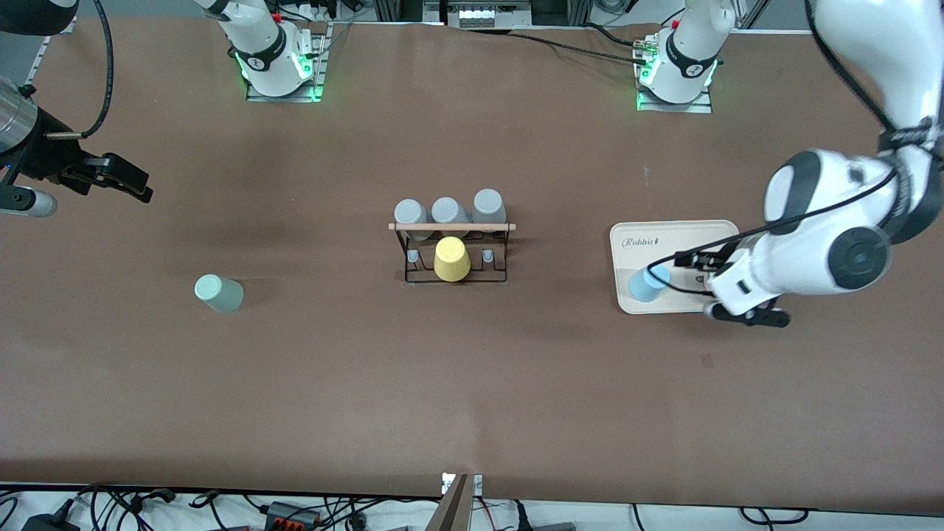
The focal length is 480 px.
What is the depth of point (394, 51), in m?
1.32
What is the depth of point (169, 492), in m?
0.97
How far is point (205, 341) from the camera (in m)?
1.06
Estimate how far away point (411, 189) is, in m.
1.19
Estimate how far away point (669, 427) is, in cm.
100.2
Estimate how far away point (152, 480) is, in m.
0.97
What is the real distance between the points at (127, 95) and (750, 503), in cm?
176.1
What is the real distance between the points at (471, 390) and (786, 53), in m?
1.24
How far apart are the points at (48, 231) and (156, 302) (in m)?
0.35
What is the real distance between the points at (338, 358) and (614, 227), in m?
0.70
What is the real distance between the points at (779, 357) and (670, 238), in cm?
34.4
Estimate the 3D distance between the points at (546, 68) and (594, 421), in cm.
90.1
